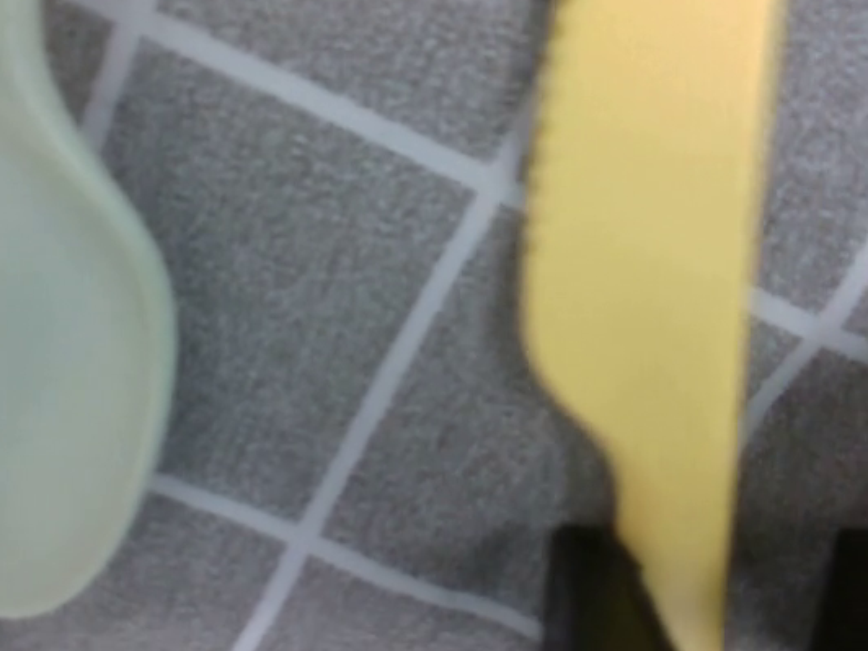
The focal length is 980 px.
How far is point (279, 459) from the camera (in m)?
0.117
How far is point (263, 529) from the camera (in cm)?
12.1
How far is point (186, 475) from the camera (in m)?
0.119
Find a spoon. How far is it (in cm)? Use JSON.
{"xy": [5, 389], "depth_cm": 10.7}
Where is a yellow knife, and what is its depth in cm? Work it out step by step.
Location: (656, 273)
Endpoints: (520, 307), (747, 328)
Size in the image = √((747 − 520)² + (328 − 307)²) = 228 px
Actual size ≈ 2.3 cm
Distance from the camera = focal length × actual size ÷ size in the image = 980 × 2.3 ÷ 228 = 9.9 cm
